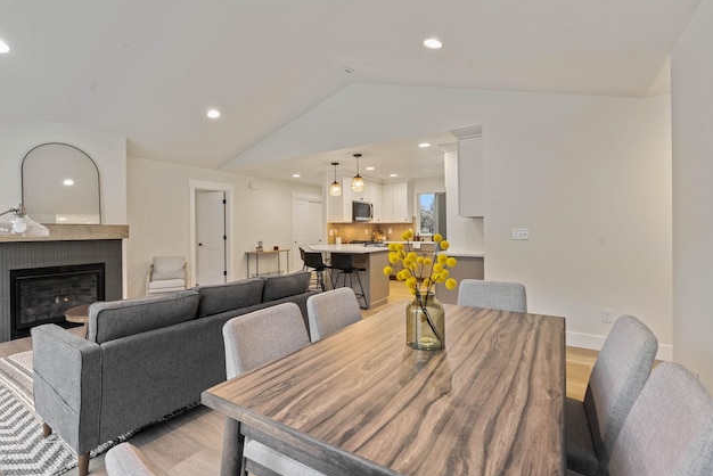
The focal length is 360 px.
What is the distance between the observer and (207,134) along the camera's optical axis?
211 inches

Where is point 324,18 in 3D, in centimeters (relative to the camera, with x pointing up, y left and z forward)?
(180, 27, 294)

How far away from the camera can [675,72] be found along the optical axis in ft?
7.15

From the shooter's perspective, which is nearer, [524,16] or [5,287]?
[524,16]

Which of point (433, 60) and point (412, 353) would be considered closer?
point (412, 353)

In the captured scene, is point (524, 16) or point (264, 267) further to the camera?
point (264, 267)

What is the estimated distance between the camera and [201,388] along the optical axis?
2310 mm

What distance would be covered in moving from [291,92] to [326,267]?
2531 millimetres

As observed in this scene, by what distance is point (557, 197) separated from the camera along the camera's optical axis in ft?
11.7

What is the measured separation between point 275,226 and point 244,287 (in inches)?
211

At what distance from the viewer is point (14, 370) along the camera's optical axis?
120 inches

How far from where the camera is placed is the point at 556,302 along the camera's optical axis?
3.61 meters

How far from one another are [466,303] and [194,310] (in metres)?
1.79

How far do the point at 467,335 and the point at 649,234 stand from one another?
2735mm

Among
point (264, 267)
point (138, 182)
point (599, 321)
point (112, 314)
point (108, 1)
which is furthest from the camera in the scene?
point (264, 267)

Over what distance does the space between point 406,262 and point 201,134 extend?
4.87m

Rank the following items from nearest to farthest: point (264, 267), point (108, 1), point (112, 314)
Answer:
point (112, 314) → point (108, 1) → point (264, 267)

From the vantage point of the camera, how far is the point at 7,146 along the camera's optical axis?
396cm

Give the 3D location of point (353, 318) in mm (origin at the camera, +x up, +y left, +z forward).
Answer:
(-458, 18, 2036)

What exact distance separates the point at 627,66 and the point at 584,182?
113cm

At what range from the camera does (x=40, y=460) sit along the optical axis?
1873 millimetres

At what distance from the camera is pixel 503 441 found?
817 millimetres

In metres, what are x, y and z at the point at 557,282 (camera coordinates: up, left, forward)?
(-0.45, -2.01, 3.59)
